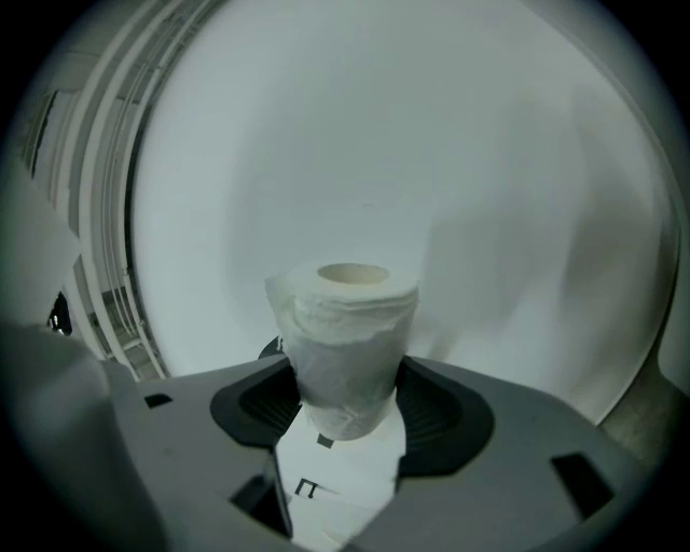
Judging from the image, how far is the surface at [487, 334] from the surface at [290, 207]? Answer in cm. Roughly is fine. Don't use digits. thirty-one centimetres
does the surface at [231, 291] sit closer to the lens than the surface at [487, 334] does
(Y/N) N
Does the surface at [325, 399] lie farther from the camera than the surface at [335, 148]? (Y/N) N
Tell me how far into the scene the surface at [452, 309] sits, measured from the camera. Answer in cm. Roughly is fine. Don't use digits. eighteen centimetres
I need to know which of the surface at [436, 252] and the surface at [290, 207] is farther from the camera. the surface at [290, 207]
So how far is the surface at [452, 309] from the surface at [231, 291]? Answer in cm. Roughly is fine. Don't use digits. thirty-six centimetres
